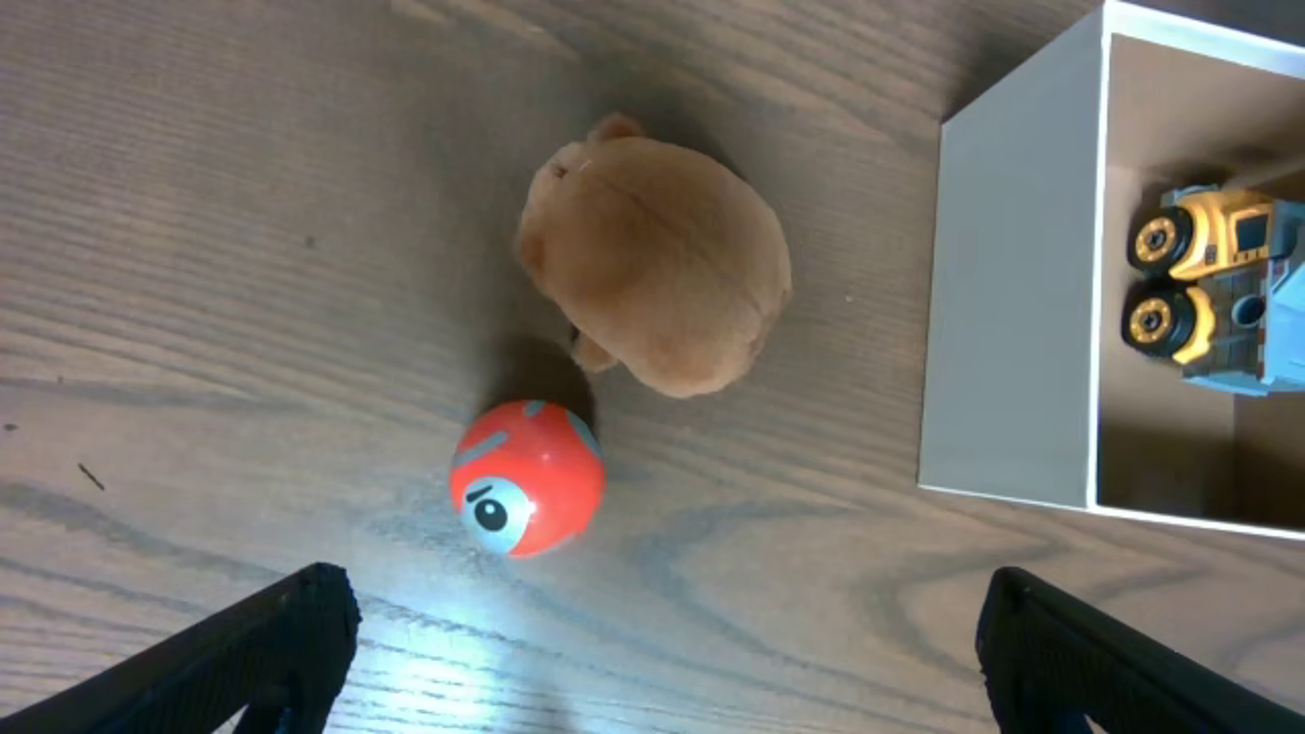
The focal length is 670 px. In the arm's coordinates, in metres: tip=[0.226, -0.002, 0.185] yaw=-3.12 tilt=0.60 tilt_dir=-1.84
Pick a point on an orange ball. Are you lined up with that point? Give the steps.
Orange ball: at (527, 459)
Where the gripper would land, going straight down: (576, 509)
Gap right in the image ~ -0.019 m
Gap up in the image ~ 0.017 m
Image right, in the arm's axes = (cos(yaw), sin(yaw)) = (cos(-3.12), sin(-3.12)) = (-1.000, -0.022)
Image up, in the arm's axes = (-sin(yaw), cos(yaw)) = (0.022, -1.000)
Move = gap right * image right + gap up * image up = -0.019 * (-1.000, -0.022) + 0.017 * (0.022, -1.000) = (0.019, -0.017) m
Goal = tip + move = (0.226, -0.002) + (0.019, -0.017) = (0.245, -0.019) m
Length of the move = sqrt(0.019**2 + (-0.017)**2) = 0.025 m
Lined up (within 0.02 m)? 0.025 >= 0.02, so no
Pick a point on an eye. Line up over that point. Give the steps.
Eye: at (496, 508)
Where the gripper would land, going straight down: (576, 509)
Gap right in the image ~ -0.028 m
Gap up in the image ~ 0.001 m
Image right, in the arm's axes = (cos(yaw), sin(yaw)) = (cos(-3.12), sin(-3.12)) = (-1.000, -0.022)
Image up, in the arm's axes = (-sin(yaw), cos(yaw)) = (0.022, -1.000)
Move = gap right * image right + gap up * image up = -0.028 * (-1.000, -0.022) + 0.001 * (0.022, -1.000) = (0.028, 0.000) m
Goal = tip + move = (0.226, -0.002) + (0.028, 0.000) = (0.254, -0.002) m
Length of the move = sqrt(0.028**2 + 0.000**2) = 0.028 m
Lined up already (within 0.02 m)? 0.028 >= 0.02, so no
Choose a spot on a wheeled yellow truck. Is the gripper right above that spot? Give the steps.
Wheeled yellow truck: at (1216, 308)
Where the gripper would land, going straight down: (576, 509)
Gap right in the image ~ 0.302 m
Gap up in the image ~ 0.089 m
Image right, in the arm's axes = (cos(yaw), sin(yaw)) = (cos(-3.12), sin(-3.12)) = (-1.000, -0.022)
Image up, in the arm's axes = (-sin(yaw), cos(yaw)) = (0.022, -1.000)
Move = gap right * image right + gap up * image up = 0.302 * (-1.000, -0.022) + 0.089 * (0.022, -1.000) = (-0.300, -0.096) m
Goal = tip + move = (0.226, -0.002) + (-0.300, -0.096) = (-0.074, -0.098) m
Length of the move = sqrt((-0.300)**2 + (-0.096)**2) = 0.315 m
Lined up (within 0.02 m)? 0.315 >= 0.02, so no
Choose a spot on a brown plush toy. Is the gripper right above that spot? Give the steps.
Brown plush toy: at (649, 241)
Where the gripper would land, going straight down: (576, 509)
Gap right in the image ~ 0.021 m
Gap up in the image ~ 0.092 m
Image right, in the arm's axes = (cos(yaw), sin(yaw)) = (cos(-3.12), sin(-3.12)) = (-1.000, -0.022)
Image up, in the arm's axes = (-sin(yaw), cos(yaw)) = (0.022, -1.000)
Move = gap right * image right + gap up * image up = 0.021 * (-1.000, -0.022) + 0.092 * (0.022, -1.000) = (-0.019, -0.092) m
Goal = tip + move = (0.226, -0.002) + (-0.019, -0.092) = (0.207, -0.094) m
Length of the move = sqrt((-0.019)**2 + (-0.092)**2) = 0.094 m
Lined up (within 0.02 m)? 0.094 >= 0.02, so no
